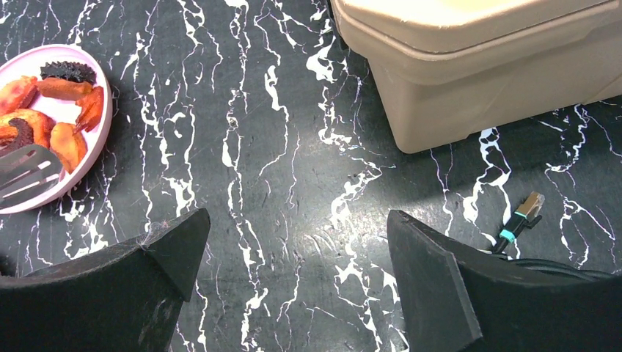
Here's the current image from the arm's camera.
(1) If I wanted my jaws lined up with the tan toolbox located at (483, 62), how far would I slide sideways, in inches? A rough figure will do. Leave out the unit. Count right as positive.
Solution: +3
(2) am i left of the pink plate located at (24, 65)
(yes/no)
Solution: no
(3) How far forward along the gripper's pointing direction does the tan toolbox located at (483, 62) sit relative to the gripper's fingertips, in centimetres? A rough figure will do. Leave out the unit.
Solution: 3
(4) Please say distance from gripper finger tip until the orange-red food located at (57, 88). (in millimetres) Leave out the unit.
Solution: 353
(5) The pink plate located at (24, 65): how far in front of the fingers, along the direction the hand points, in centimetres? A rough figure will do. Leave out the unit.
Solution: 27
